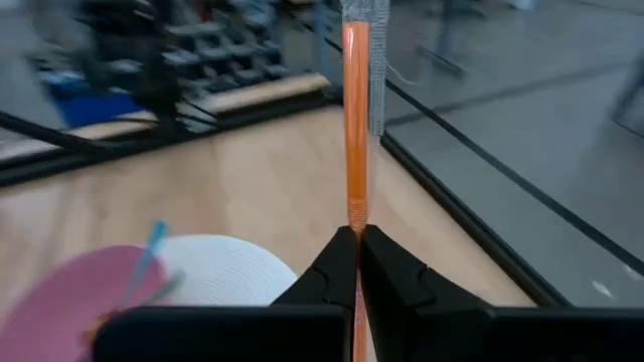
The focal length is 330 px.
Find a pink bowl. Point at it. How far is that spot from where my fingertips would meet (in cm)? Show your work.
Where the fingertips would meet: at (354, 238), depth ≈ 10.9 cm
Pink bowl: at (78, 292), depth ≈ 35.6 cm
Ahead = object depth - fingertip depth = 35.6 - 10.9 = 24.7 cm
Right of the fingertips ≈ -27.9 cm
Down from the fingertips ≈ 10.1 cm
Straight-line distance = √(ahead² + right² + down²) = √(24.7² + (-27.9)² + 10.1²) = 38.6 cm
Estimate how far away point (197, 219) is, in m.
0.49
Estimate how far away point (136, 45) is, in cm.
43.3
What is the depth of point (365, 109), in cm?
9.0
